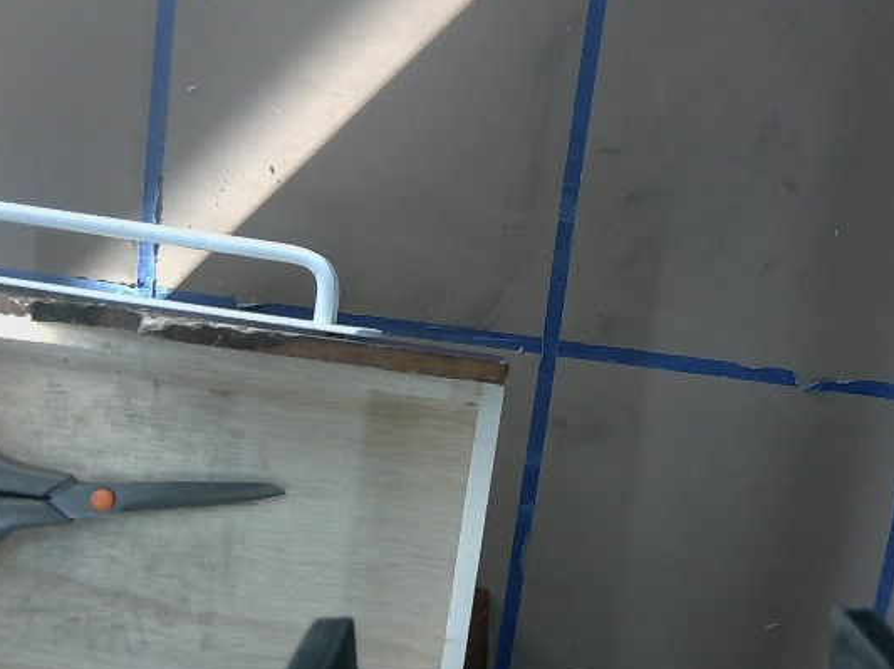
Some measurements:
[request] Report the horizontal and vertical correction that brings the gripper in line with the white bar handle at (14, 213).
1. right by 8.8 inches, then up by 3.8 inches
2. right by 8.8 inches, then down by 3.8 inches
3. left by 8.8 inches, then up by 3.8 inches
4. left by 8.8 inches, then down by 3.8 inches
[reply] 3. left by 8.8 inches, then up by 3.8 inches
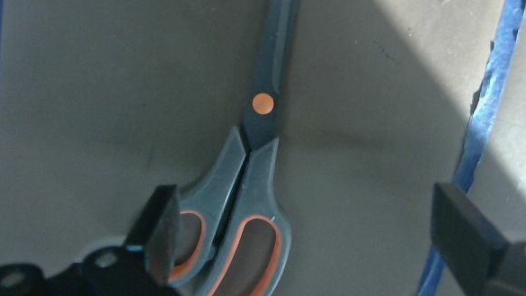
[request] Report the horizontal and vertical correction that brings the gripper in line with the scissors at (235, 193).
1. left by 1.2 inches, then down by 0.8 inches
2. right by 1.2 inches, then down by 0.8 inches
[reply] 1. left by 1.2 inches, then down by 0.8 inches
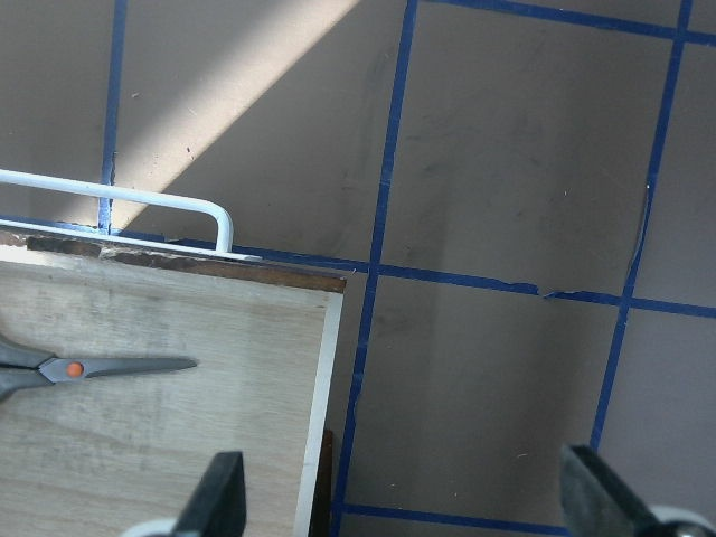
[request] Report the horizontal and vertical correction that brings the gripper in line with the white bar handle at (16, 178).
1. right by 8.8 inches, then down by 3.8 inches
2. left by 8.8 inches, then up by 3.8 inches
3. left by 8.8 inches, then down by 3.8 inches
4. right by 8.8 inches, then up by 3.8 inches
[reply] 2. left by 8.8 inches, then up by 3.8 inches
